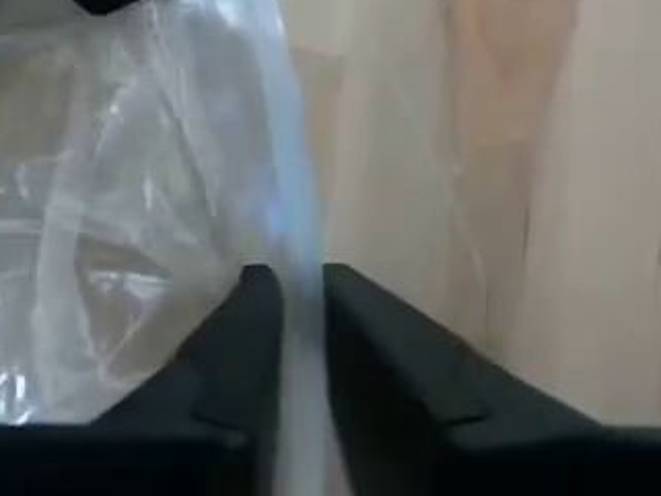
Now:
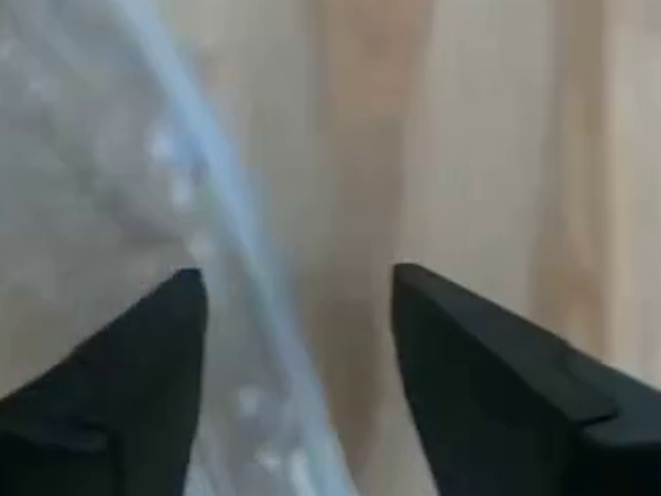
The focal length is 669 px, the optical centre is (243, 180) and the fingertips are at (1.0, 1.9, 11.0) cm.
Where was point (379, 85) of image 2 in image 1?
[512, 106]
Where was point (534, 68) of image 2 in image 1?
out of view
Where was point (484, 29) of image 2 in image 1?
[624, 54]
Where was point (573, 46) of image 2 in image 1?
out of view
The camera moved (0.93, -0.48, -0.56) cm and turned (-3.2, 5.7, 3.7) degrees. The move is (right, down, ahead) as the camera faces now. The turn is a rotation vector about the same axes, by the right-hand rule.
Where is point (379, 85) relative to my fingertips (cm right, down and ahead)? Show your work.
Match in image 1: (512, 106)
Lens distortion: small
Without the rotation = (512, 106) rotated by (3.2, -5.7, -3.7) degrees = (433, 56)
Parallax in x = 433 − 379 = 54 px
Pixels from centre = 433 − 243 = 190 px
Depth = (focal length × move right − pixels from centre × move ahead) / parallax = (669 × 0.93 − 190 × (-0.56)) / 54 = (622.17 − (-106.4)) / 54 = 728.57 / 54 = 13.5 cm
Right of the camera = (x − centre x) × depth / focal length = (379 − 243) × 13.5 / 669 = 2.7 cm
Down from the camera = (y − centre y) × depth / focal length = (85 − 180) × 13.5 / 669 = -1.9 cm
Offset = (right, down, depth) − fingertips = (2.7, -1.9, 13.5) − (1.0, 1.9, 11.0) = (1.7, -3.8, 2.5) cm
Would the fingertips close on that exact spot? no
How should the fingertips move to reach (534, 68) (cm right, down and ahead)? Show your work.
Match in image 1: out of view, so can't triangulate
Estimated depth ≈ 14.5 cm
Right of the camera = (x − centre x) × depth / focal length = (534 − 243) × 14.5 / 669 = 6.3 cm
Down from the camera = (y − centre y) × depth / focal length = (68 − 180) × 14.5 / 669 = -2.4 cm
Offset = (right, down, depth) − fingertips = (6.3, -2.4, 14.5) − (1.0, 1.9, 11.0) = (5.3, -4.3, 3.5) cm
Would the fingertips close on that exact spot? no
